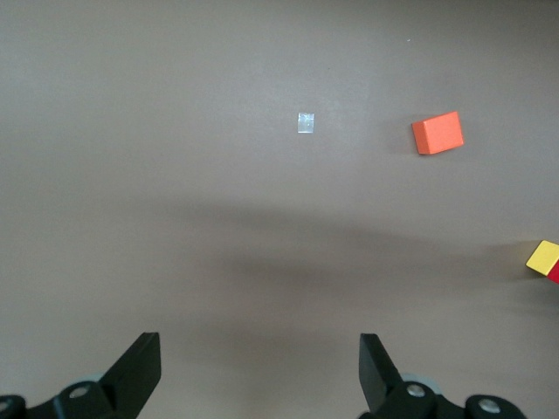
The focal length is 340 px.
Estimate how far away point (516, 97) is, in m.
0.513
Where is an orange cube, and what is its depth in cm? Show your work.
Position in the image: (438, 134)
Edge pixels: (434, 117), (443, 150)
Apparent size = sqrt((443 - 434)**2 + (150 - 117)**2) = 34 px
True size ~ 4.8 cm
Distance from the camera = focal length * true size / apparent size = 340 * 4.8 / 34 = 48.0 cm
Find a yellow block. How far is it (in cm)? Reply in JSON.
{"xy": [544, 257], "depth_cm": 53.5}
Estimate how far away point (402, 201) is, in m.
0.548
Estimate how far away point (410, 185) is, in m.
0.543
